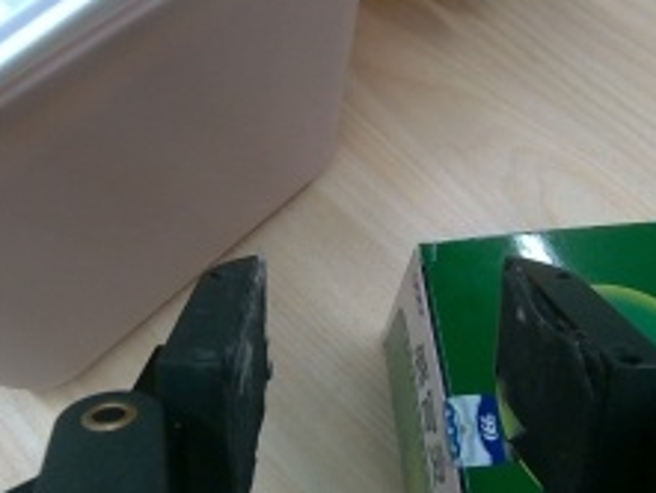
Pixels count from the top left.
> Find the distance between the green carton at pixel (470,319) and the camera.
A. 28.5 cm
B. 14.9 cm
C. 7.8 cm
B
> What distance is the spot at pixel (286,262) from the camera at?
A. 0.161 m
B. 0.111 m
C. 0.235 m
C
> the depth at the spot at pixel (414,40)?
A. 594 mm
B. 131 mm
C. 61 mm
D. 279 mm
D
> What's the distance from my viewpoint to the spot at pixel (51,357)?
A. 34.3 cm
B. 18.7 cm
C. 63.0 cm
B
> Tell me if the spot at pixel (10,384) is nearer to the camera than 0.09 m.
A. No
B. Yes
A
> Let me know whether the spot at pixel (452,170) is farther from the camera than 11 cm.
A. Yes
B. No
A
